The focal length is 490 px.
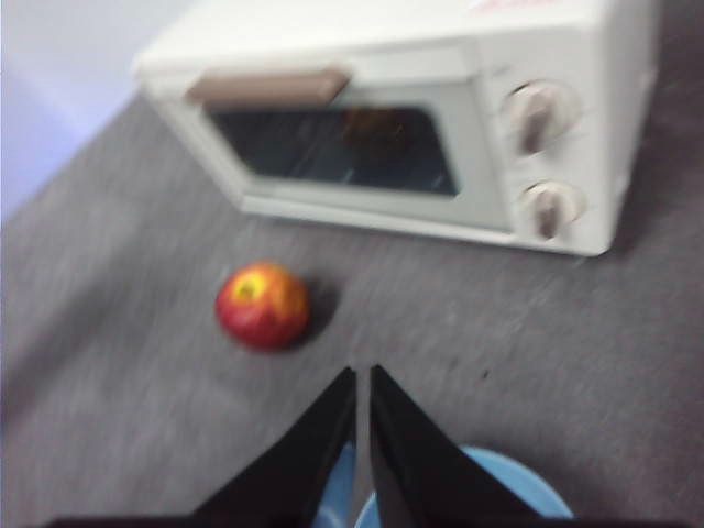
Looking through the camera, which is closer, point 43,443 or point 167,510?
point 167,510

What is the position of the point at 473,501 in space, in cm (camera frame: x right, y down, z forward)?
(1.5, 3.3, 6.8)

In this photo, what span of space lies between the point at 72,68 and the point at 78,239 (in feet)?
1.395

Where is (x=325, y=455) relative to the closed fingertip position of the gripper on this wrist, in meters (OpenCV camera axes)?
(-0.007, 0.002, -0.043)

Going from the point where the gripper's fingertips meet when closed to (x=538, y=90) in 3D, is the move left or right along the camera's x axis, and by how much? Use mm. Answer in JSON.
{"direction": "right", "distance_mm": 92}

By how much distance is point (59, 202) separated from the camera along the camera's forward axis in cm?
73.4

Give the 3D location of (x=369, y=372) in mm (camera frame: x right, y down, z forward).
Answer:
(6, 85, 384)

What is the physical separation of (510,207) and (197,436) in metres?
0.301

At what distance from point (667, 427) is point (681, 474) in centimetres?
2.7

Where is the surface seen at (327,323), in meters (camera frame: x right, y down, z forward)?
(-0.029, 0.053, 0.427)

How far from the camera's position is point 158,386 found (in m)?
0.446

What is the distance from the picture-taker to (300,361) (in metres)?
0.412

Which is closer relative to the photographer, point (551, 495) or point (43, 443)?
point (551, 495)

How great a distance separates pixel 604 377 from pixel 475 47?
0.724ft

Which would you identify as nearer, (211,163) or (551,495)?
(551,495)

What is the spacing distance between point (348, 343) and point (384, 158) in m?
0.152

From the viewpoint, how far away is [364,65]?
30.0cm

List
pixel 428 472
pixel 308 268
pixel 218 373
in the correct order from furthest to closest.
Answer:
pixel 308 268 → pixel 218 373 → pixel 428 472

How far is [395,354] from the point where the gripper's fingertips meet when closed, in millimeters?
267

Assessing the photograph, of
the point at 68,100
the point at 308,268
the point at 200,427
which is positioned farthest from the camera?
the point at 68,100

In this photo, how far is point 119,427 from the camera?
432 mm

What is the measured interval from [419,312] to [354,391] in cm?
29.3

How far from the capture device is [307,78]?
0.311 meters

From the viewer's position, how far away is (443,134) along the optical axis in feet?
1.058

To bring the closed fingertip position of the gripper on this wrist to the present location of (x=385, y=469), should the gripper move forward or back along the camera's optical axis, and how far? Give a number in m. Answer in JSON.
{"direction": "back", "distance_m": 0.029}

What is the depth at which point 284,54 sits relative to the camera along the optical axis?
0.323 m

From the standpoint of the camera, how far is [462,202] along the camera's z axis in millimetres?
372
